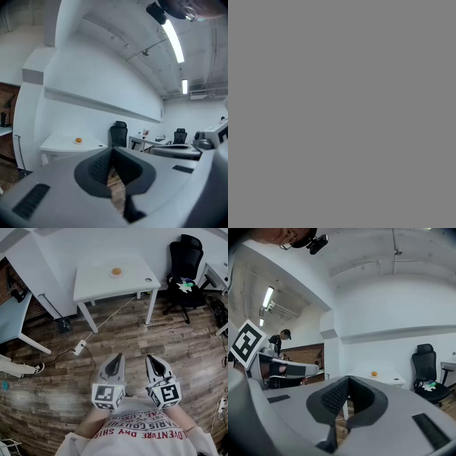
farther from lens, the point at (355,375) or the food at (375,374):
The point at (355,375).
farther from lens, the point at (334,289) or the point at (402,328):
The point at (334,289).
farther from lens, the point at (380,337) or the point at (352,358):
The point at (352,358).
est. distance the food at (375,374) to the point at (334,289):
224.1 centimetres.
distance camera to the point at (368,349):
124.5 centimetres.
depth to the point at (372,346):
122.1 centimetres.
